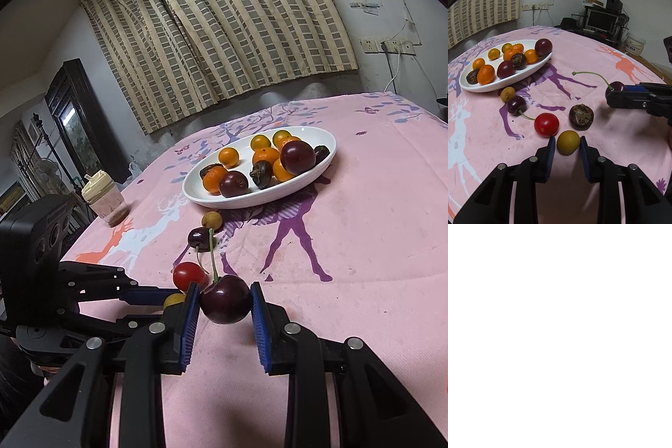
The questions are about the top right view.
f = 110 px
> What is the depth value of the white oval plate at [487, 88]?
5.7 inches
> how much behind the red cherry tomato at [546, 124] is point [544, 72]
4.0 inches
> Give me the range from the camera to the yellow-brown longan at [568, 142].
4.3 inches
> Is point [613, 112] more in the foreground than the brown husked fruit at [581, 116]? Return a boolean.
false
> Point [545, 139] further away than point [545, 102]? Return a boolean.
false
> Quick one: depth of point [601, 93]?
7.2 inches
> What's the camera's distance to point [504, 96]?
6.0 inches
